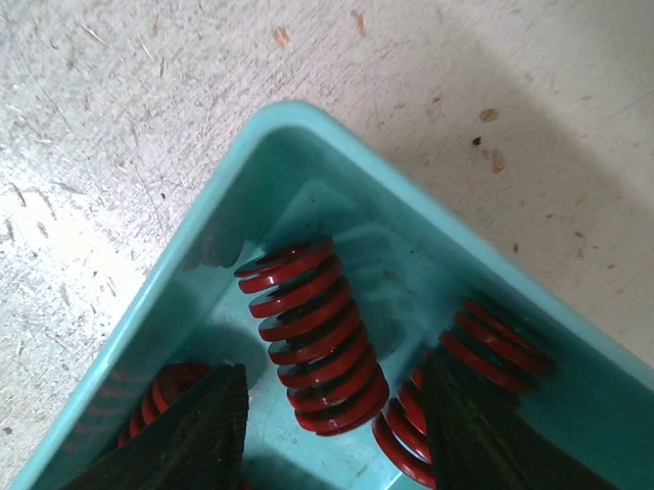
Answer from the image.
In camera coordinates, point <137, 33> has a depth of twelve centimetres.
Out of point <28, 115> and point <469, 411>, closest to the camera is point <469, 411>.
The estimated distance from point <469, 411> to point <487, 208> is eight centimetres.
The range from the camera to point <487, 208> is thirteen centimetres.
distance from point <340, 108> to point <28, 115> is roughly nine centimetres
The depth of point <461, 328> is twelve centimetres.
